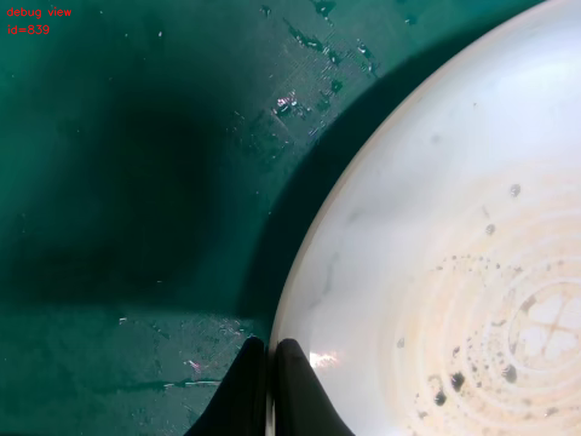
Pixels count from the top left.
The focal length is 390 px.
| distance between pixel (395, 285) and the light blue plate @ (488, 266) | 2.9 cm. |
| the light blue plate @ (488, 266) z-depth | 11.7 cm. |
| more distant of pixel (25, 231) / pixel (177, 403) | Pixel (177, 403). |
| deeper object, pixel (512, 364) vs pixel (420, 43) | Pixel (512, 364). |
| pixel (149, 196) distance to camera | 9.6 cm. |
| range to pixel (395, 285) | 11.2 cm. |
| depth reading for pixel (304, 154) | 10.1 cm. |
